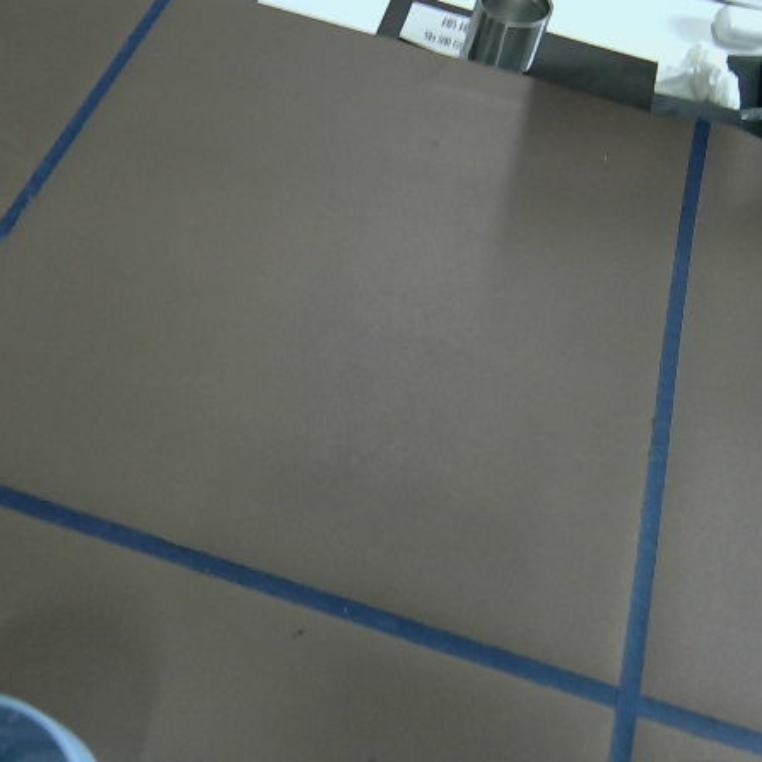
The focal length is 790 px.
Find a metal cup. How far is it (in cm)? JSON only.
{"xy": [511, 14], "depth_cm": 57.7}
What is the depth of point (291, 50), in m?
0.560
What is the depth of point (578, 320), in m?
0.473
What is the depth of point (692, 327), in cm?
47.9
